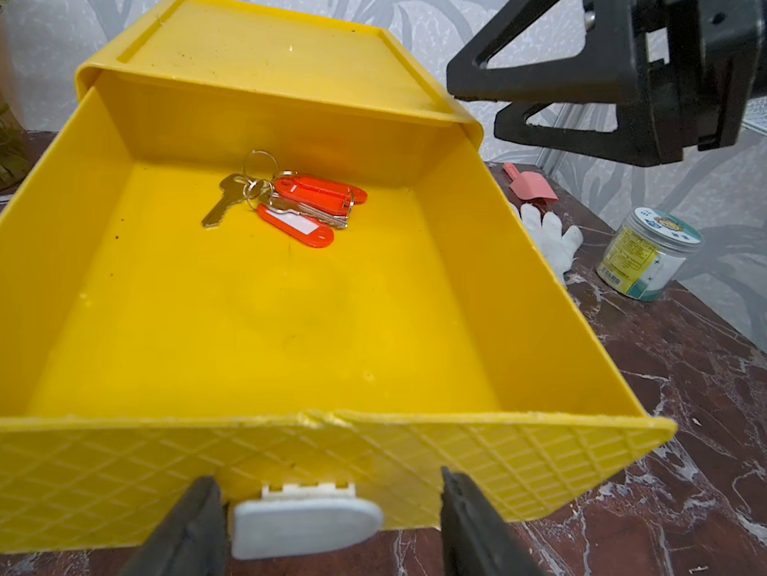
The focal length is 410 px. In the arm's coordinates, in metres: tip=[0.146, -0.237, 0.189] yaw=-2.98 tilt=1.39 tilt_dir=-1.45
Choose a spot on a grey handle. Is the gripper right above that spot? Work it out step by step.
Grey handle: at (305, 524)
Going straight down, the gripper lands at: (325, 508)
Gap right in the picture ≈ -0.004 m
Gap up in the picture ≈ -0.001 m
Picture right, in the arm's axes = (cos(yaw), sin(yaw)) = (cos(-2.98), sin(-2.98)) = (-0.987, -0.161)
Picture up, in the arm's axes = (-sin(yaw), cos(yaw)) = (0.161, -0.987)
Move = gap right × picture right + gap up × picture up = -0.004 × (-0.987, -0.161) + (-0.001) × (0.161, -0.987) = (0.004, 0.002) m
Goal = tip + move = (0.146, -0.237) + (0.004, 0.002) = (0.150, -0.235) m
Distance to move = √(0.004² + 0.002²) = 0.004 m
Lined up (within 0.02 m)? 0.004 < 0.02, so yes
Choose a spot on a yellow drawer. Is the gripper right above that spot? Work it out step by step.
Yellow drawer: at (193, 469)
Going straight down, the gripper lands at: (325, 508)
Gap right in the picture ≈ -0.032 m
Gap up in the picture ≈ 0.003 m
Picture right, in the arm's axes = (cos(yaw), sin(yaw)) = (cos(-2.98), sin(-2.98)) = (-0.987, -0.161)
Picture up, in the arm's axes = (-sin(yaw), cos(yaw)) = (0.161, -0.987)
Move = gap right × picture right + gap up × picture up = -0.032 × (-0.987, -0.161) + 0.003 × (0.161, -0.987) = (0.032, 0.002) m
Goal = tip + move = (0.146, -0.237) + (0.032, 0.002) = (0.178, -0.235) m
Distance to move = √(0.032² + 0.002²) = 0.032 m
Lined up (within 0.02 m)? 0.032 ≥ 0.02, so no
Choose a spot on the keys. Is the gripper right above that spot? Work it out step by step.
Keys: at (293, 201)
Going straight down, the gripper lands at: (325, 508)
Gap right in the picture ≈ -0.017 m
Gap up in the picture ≈ 0.164 m
Picture right, in the arm's axes = (cos(yaw), sin(yaw)) = (cos(-2.98), sin(-2.98)) = (-0.987, -0.161)
Picture up, in the arm's axes = (-sin(yaw), cos(yaw)) = (0.161, -0.987)
Move = gap right × picture right + gap up × picture up = -0.017 × (-0.987, -0.161) + 0.164 × (0.161, -0.987) = (0.043, -0.159) m
Goal = tip + move = (0.146, -0.237) + (0.043, -0.159) = (0.189, -0.396) m
Distance to move = √(0.043² + (-0.159)²) = 0.165 m
Lined up (within 0.02 m)? 0.165 ≥ 0.02, so no
